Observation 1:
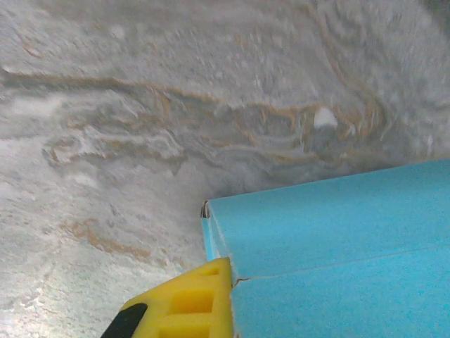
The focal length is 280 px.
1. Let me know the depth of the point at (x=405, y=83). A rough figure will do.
about 24 centimeters
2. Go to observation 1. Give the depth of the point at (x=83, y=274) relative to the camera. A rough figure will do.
about 22 centimeters
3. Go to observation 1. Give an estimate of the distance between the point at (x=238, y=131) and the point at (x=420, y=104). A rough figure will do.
about 17 centimeters
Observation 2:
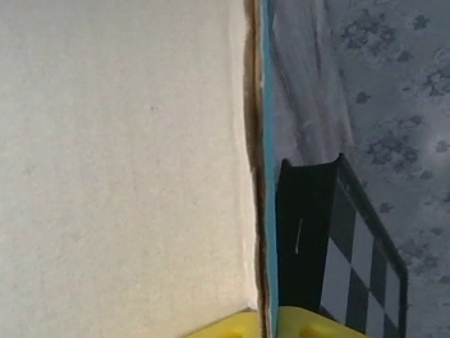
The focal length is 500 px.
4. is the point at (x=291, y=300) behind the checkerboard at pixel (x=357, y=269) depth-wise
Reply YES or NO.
NO
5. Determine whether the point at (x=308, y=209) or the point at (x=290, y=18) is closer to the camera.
the point at (x=308, y=209)
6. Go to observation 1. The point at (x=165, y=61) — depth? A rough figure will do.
about 21 centimeters
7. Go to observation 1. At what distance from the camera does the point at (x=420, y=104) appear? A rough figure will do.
about 25 centimeters
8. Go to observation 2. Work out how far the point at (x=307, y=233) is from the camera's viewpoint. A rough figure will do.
about 29 centimeters
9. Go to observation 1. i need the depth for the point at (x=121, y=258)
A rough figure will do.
about 22 centimeters
